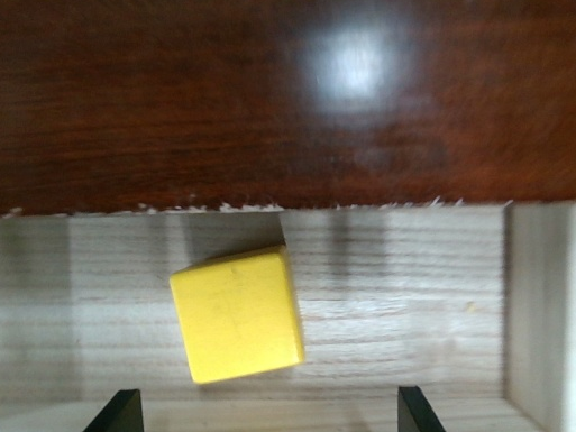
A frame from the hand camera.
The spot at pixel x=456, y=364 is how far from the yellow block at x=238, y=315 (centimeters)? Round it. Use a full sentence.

The segment joining the yellow block at x=238, y=315 and the spot at pixel x=456, y=364 has a length of 12 cm.

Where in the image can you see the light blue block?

I can't see the light blue block here.

